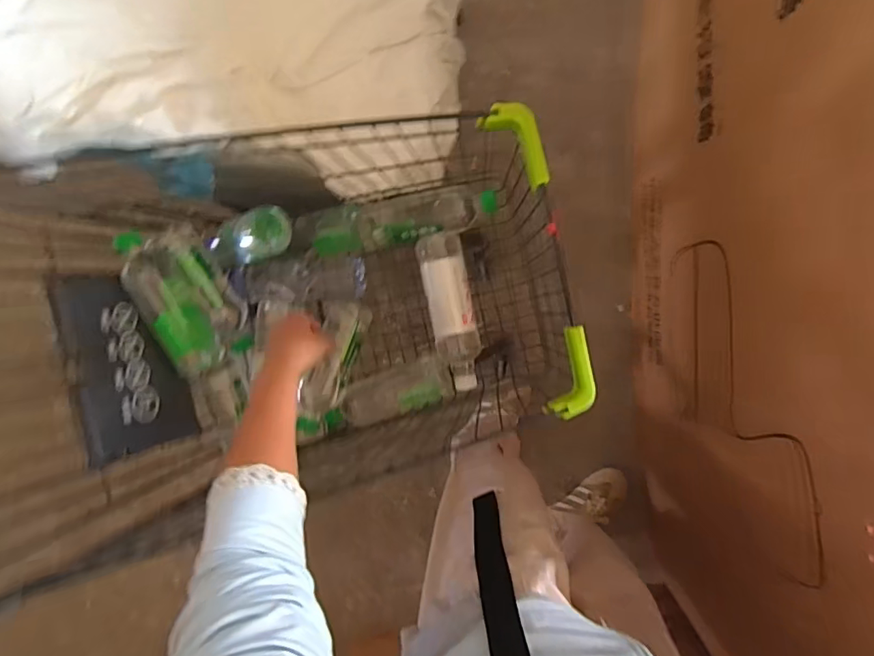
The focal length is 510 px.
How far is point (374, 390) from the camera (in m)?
0.739
